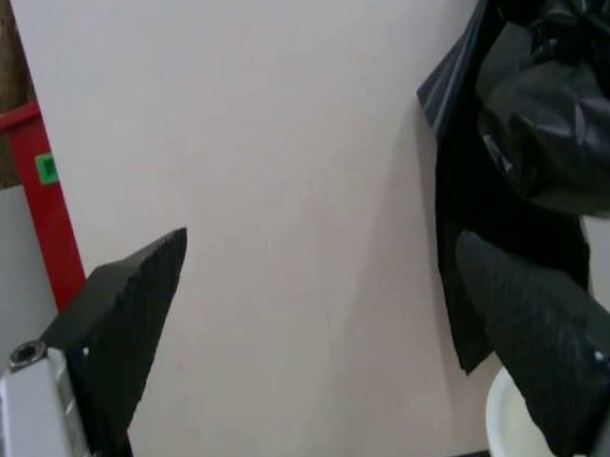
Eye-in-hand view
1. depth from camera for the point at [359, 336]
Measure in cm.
51.0 centimeters
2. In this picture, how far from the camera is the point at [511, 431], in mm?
319 millimeters
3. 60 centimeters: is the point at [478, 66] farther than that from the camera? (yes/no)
No
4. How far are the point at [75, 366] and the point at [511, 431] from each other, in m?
0.366 meters
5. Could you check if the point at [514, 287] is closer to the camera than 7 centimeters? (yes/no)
No
